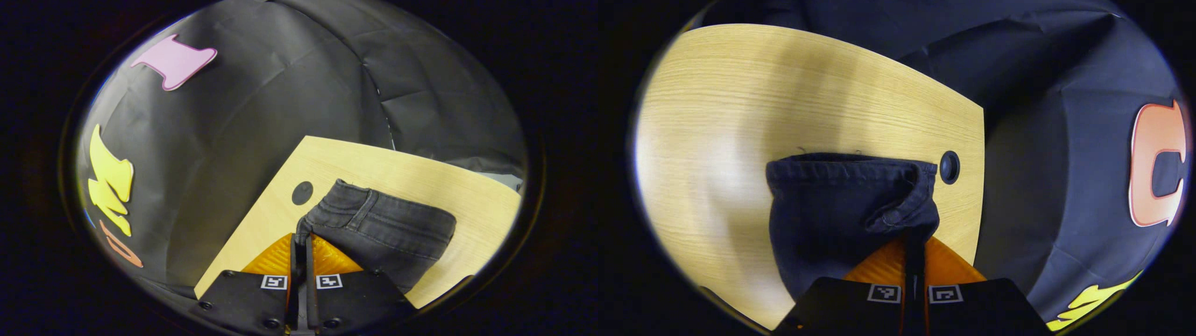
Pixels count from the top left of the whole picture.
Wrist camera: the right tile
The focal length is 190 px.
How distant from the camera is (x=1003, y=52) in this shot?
0.228m

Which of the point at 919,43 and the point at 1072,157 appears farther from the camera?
the point at 919,43

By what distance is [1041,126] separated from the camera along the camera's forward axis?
0.717 feet

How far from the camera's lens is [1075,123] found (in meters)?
0.165

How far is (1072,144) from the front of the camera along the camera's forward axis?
175 mm

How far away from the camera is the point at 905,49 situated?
0.345m

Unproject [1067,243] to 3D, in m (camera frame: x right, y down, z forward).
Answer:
(0.246, 0.134, 0.167)

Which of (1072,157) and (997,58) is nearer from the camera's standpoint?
(1072,157)

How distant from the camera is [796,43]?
11.8 centimetres

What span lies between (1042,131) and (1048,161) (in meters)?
0.056

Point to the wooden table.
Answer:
[723, 99]

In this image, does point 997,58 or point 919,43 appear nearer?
point 997,58

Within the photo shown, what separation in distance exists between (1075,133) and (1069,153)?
3.5 centimetres

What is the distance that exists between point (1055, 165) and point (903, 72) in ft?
0.863

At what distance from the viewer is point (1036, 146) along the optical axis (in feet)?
0.753

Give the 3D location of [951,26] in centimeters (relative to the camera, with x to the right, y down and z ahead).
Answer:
(9.8, -32.0, 25.6)

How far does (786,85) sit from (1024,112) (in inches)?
13.07

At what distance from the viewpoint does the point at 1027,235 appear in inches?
9.20
